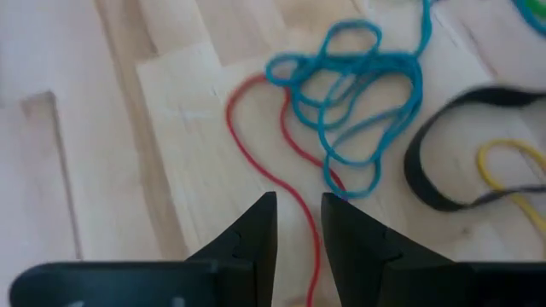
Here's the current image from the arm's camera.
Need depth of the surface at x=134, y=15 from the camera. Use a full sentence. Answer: From the lens, the surface at x=134, y=15 is about 15.9 centimetres away.
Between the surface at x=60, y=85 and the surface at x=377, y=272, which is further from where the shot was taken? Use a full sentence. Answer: Of the surface at x=377, y=272 and the surface at x=60, y=85, the more distant from the viewpoint is the surface at x=60, y=85.
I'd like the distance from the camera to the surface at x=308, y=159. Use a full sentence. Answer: From the lens, the surface at x=308, y=159 is about 13.3 centimetres away.
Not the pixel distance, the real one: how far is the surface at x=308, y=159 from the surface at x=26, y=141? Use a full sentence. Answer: Going straight from the surface at x=308, y=159 to the surface at x=26, y=141 covers 13.9 centimetres.
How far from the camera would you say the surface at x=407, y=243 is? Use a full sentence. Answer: The camera's distance to the surface at x=407, y=243 comes out to 6.6 centimetres.
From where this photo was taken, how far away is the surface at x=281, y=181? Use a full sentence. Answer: The surface at x=281, y=181 is at a depth of 12.9 centimetres.
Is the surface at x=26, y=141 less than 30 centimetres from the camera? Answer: yes
